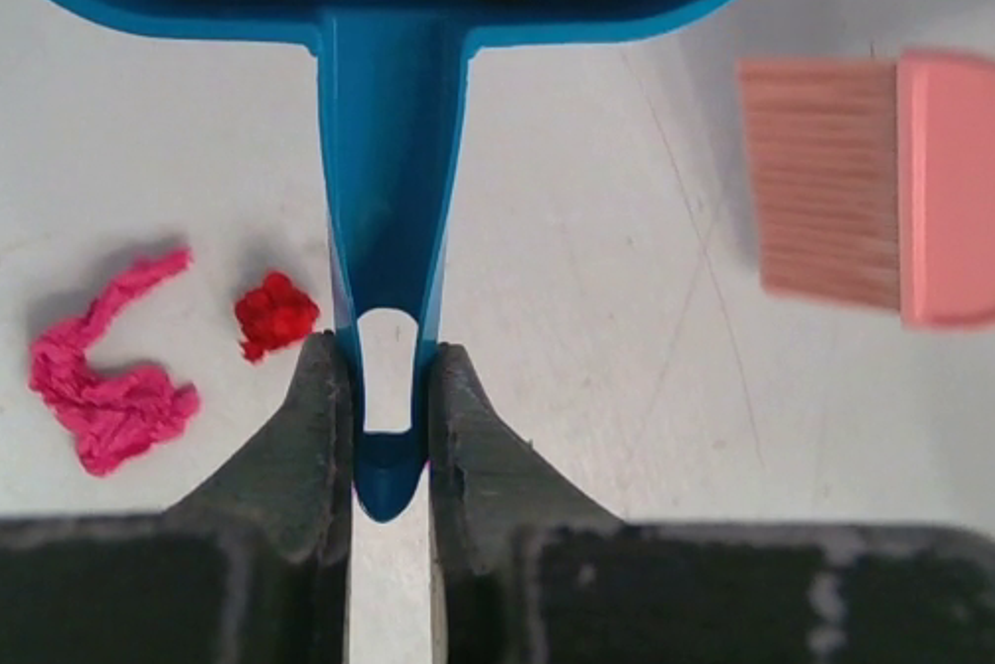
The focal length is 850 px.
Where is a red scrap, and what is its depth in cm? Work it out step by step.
Position in the image: (273, 309)
Opposite edges: (241, 346), (301, 292)
Apparent size = √((301 - 241)² + (346 - 292)²) = 81 px
Real size ≈ 3.5 cm
Distance from the camera = focal length × real size / apparent size = 850 × 3.5 / 81 = 36.7 cm
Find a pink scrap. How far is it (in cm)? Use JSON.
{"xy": [129, 412], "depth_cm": 36.8}
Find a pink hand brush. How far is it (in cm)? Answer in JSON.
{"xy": [924, 206], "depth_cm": 31.8}
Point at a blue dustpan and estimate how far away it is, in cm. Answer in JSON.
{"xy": [395, 32], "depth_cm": 11.6}
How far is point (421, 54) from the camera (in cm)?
11.7
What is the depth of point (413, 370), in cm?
12.3
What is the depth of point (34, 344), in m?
0.35
